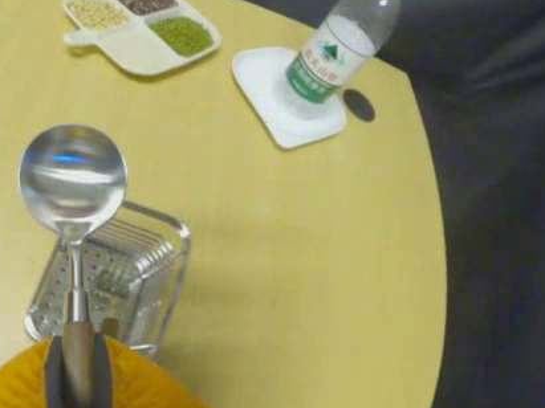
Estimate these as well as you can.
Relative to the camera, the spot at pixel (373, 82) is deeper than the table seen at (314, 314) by 20.3 centimetres.
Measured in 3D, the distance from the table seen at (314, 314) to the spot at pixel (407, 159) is 28.2 centimetres.
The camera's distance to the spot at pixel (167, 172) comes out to 38.8 centimetres.
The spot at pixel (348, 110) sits 55.1 centimetres from the camera.
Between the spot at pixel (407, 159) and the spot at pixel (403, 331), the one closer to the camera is the spot at pixel (403, 331).
